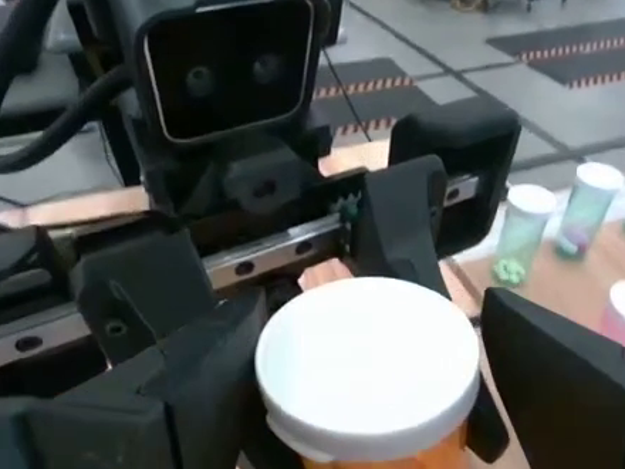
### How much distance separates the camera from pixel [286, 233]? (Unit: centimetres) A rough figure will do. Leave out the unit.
14

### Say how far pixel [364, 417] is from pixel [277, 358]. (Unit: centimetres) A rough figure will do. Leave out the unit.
2

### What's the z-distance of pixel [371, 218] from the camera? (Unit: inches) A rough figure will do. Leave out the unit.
5

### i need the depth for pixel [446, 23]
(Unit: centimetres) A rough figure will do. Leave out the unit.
362

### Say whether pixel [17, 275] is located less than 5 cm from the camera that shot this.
No.

